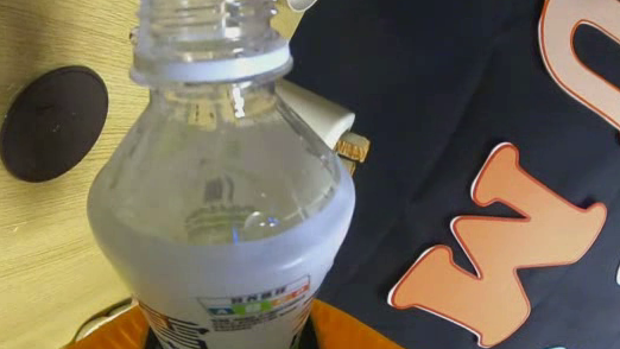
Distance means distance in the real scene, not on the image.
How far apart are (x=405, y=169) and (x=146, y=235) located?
1.868 feet

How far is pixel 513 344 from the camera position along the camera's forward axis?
0.614 metres

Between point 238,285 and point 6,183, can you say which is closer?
point 238,285

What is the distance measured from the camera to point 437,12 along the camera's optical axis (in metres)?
0.584

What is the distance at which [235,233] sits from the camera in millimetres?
71

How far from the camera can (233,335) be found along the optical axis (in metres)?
0.090

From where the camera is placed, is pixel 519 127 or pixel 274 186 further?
pixel 519 127

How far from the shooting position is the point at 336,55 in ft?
2.013

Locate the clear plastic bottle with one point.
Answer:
(222,194)

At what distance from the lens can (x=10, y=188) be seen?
0.824 feet

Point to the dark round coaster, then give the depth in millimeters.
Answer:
(52, 122), 253 millimeters

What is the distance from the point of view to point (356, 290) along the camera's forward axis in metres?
0.638

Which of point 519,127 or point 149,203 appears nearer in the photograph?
point 149,203

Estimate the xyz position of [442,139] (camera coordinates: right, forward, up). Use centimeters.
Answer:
(21.3, 59.6, 5.9)

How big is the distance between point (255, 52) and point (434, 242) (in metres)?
0.602

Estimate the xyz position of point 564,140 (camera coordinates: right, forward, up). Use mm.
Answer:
(443, 563, 51)

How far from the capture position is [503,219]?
0.588 metres

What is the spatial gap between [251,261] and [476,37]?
64.7cm

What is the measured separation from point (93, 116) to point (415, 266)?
538 mm
